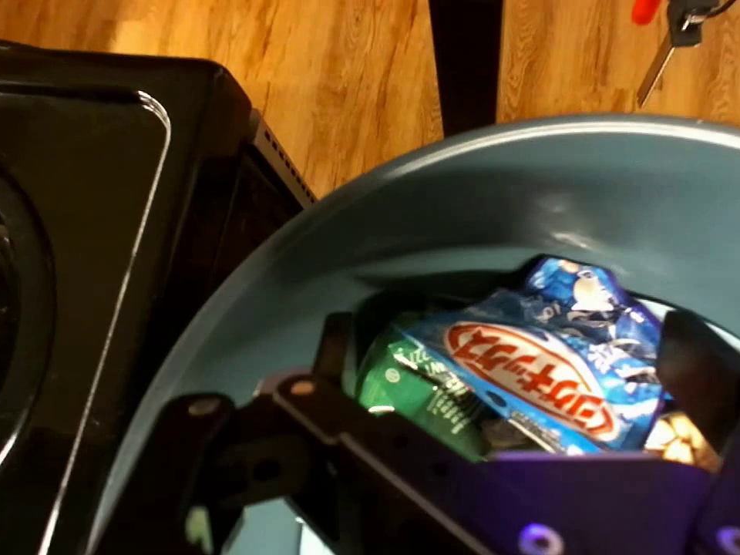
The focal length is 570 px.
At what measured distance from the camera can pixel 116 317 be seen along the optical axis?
26.5 centimetres

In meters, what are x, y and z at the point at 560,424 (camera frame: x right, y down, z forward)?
(0.065, 0.050, 0.189)

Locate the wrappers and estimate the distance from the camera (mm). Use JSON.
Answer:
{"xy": [536, 378], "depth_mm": 200}

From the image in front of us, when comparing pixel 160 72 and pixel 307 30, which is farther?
pixel 307 30

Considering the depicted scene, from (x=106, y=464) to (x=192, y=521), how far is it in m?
0.192

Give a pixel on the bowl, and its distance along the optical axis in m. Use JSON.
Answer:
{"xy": [679, 193], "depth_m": 0.197}

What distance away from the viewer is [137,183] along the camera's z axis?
0.288m

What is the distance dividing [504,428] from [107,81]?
270mm

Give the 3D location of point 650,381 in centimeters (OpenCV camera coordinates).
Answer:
(10.2, 3.8, 19.9)

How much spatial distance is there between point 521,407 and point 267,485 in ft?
0.342

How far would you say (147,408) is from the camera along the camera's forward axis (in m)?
0.183

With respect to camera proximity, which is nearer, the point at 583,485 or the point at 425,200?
the point at 583,485

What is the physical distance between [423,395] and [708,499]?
0.136 m

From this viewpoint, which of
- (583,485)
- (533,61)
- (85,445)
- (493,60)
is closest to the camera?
(583,485)

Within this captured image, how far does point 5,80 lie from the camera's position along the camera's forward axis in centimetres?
32.2

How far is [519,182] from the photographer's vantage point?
0.671ft

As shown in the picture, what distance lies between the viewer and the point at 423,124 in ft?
4.253

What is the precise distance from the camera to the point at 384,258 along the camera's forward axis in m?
0.223

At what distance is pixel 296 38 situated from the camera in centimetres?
142.8
